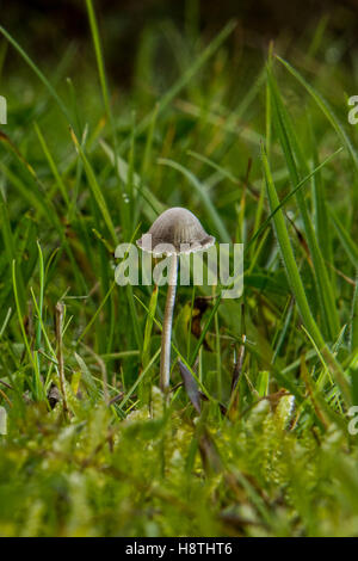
From the look of it, the mushroom at pixel [173, 245] is 205 mm from the camera.
The scene depth at the mushroom stem at pixel [168, 326] is 211 mm.
The distance from the camera to the spot at [73, 229] exceeds that to the spot at [216, 445] by 105 mm.
The distance from the camera to the spot at [204, 450] is 190 mm.
The vector from the mushroom at pixel [173, 245] to the spot at [204, 450] has a length of 43 mm.
Relative to the camera, the spot at [149, 473] sits at a depth of 189 mm.
